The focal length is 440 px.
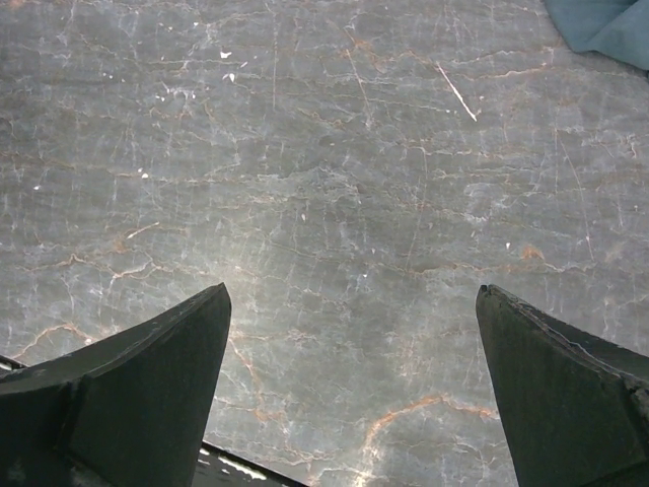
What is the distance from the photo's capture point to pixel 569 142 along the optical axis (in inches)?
15.46

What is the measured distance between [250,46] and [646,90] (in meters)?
0.383

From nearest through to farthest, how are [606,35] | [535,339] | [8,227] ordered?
[535,339] < [606,35] < [8,227]

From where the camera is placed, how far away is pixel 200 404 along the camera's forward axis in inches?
4.85

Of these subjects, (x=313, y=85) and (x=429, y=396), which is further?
(x=313, y=85)

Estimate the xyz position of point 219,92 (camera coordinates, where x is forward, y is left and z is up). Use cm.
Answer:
(44.0, 10.3, 14.8)

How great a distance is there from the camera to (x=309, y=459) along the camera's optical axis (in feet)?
1.282

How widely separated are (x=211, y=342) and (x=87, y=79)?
43.1 cm

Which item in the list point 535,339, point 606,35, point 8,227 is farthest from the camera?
point 8,227

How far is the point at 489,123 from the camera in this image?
0.404 metres

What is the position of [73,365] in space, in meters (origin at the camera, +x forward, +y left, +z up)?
(0.084, 0.046, -0.023)

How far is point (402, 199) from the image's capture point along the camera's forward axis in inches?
15.99

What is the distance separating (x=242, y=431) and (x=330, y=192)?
0.233 metres

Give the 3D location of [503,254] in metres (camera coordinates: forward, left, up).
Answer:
(0.389, -0.164, -0.010)

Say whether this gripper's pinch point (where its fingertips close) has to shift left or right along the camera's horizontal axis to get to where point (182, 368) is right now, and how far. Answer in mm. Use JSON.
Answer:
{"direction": "left", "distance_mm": 44}

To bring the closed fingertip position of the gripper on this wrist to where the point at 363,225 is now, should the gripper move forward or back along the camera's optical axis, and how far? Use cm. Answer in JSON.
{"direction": "forward", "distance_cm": 25.9}

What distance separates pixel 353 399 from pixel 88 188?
1.069 ft

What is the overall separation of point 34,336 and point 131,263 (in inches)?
4.52

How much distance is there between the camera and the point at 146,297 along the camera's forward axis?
426mm

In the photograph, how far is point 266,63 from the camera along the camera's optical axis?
437 millimetres

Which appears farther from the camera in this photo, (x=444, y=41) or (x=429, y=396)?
(x=444, y=41)

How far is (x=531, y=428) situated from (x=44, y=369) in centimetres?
10.3

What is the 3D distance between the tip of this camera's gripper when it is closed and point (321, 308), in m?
0.259

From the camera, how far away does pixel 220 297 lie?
142 millimetres

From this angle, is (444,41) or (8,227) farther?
(8,227)

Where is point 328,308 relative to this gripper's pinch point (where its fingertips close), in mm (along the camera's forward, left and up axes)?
(254, 6, -43)

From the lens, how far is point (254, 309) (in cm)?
41.2
